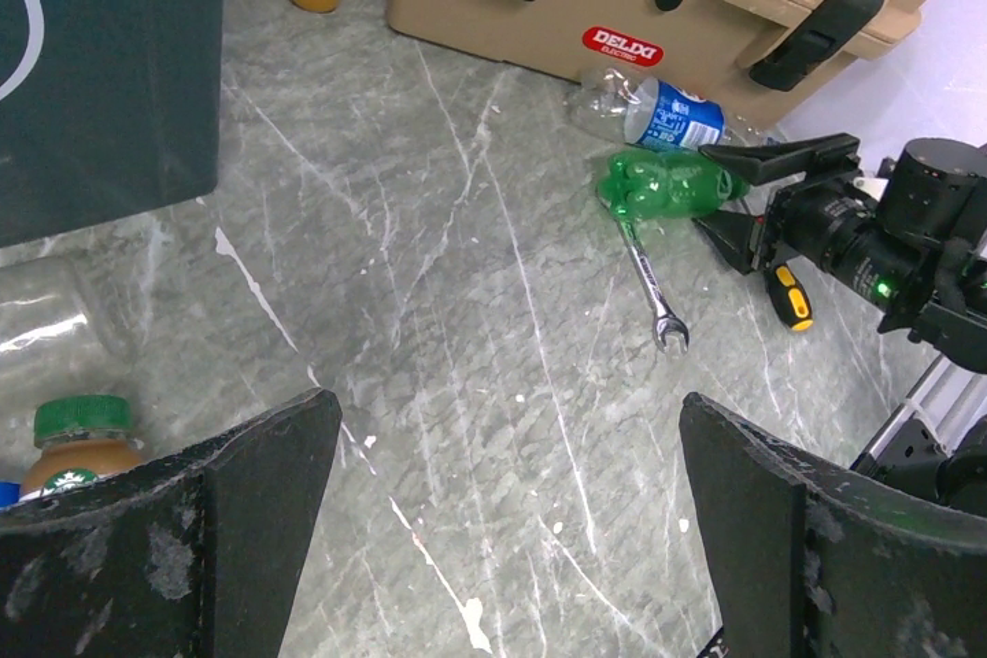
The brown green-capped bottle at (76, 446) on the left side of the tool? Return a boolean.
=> true
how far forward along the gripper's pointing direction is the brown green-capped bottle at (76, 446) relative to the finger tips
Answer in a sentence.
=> The fingertips would draw level with the brown green-capped bottle at (76, 446) after a forward move of 54 mm.
